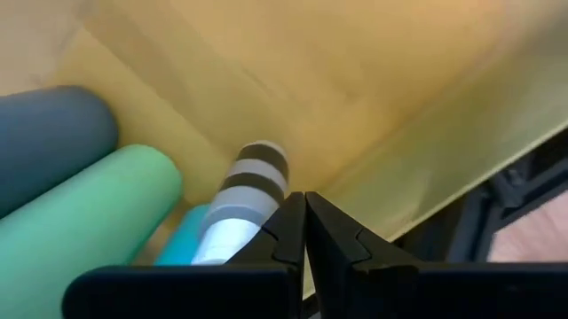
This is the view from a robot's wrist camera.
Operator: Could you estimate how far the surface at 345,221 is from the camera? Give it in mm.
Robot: about 80 millimeters
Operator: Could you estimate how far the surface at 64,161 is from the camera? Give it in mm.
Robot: about 135 millimeters
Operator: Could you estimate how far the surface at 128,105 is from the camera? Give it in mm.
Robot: about 173 millimeters
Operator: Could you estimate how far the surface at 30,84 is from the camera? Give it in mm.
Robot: about 172 millimeters
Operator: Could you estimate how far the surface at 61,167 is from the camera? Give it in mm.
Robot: about 134 millimeters
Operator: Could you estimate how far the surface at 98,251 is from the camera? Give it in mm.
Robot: about 114 millimeters
